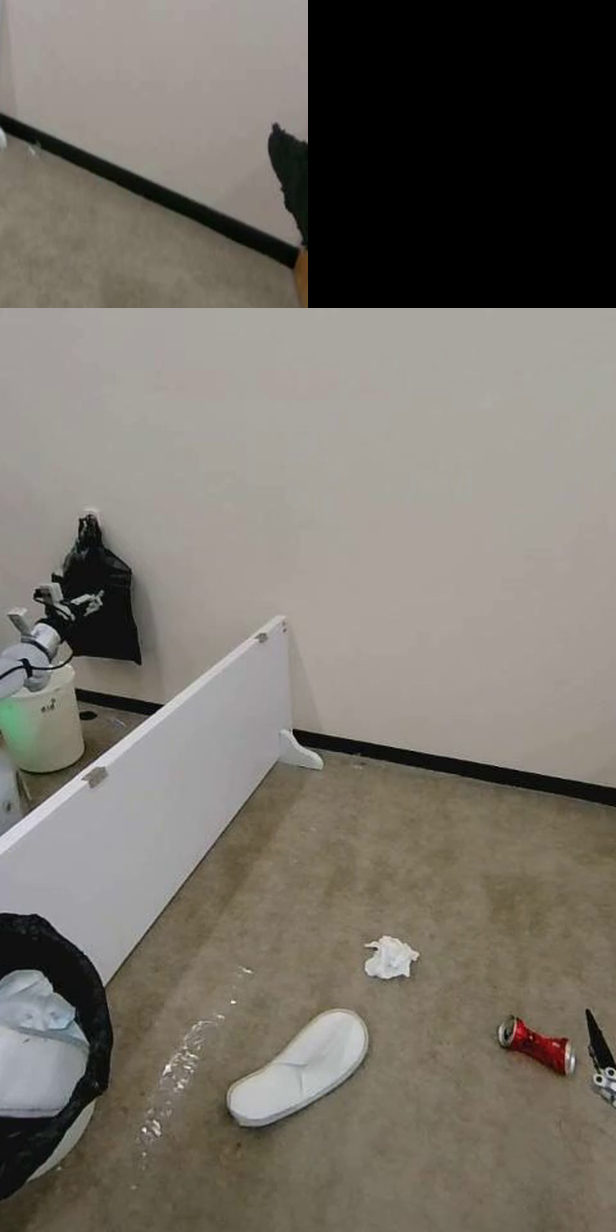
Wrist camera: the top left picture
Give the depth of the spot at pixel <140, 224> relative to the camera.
~109 cm
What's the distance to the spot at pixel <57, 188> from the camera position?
~110 cm
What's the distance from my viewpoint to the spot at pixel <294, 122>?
~112 cm
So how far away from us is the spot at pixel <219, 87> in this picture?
~114 cm
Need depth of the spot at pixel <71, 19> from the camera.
~119 cm
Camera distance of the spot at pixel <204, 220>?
~122 cm
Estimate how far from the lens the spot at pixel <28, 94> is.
~127 cm
